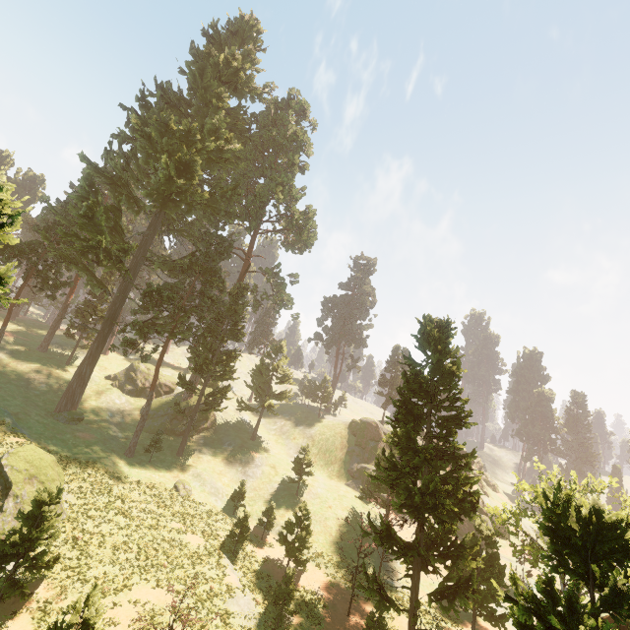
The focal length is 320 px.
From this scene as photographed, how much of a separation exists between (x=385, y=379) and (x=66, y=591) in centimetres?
5488

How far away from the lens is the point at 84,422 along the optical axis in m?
37.8

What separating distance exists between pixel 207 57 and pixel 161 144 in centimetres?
1741

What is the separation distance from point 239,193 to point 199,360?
977 inches

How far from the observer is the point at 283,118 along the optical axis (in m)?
54.0

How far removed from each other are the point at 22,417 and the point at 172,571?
74.4 ft

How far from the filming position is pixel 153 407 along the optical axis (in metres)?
46.3

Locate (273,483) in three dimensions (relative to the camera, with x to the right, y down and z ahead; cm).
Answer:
(-551, 2222, 4147)

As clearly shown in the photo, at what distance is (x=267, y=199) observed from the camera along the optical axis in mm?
48562

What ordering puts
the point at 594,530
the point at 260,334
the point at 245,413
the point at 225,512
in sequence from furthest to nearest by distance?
1. the point at 260,334
2. the point at 245,413
3. the point at 225,512
4. the point at 594,530

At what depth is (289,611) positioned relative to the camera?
22469 millimetres

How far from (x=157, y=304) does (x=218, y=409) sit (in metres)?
15.9

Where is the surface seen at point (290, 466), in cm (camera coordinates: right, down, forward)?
(-360, 2255, 4700)

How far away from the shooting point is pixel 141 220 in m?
74.4

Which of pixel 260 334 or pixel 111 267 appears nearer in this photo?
pixel 111 267

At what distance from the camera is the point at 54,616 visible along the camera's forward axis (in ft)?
56.6

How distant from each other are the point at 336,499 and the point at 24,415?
120 feet

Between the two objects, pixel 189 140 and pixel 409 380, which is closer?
pixel 409 380

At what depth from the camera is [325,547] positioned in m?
32.9

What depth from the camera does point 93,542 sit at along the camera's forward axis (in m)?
22.5

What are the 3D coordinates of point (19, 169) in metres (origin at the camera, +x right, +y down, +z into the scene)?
(-65.56, -32.18, 69.81)

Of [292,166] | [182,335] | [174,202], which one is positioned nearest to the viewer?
[182,335]

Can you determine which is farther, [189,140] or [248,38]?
[248,38]
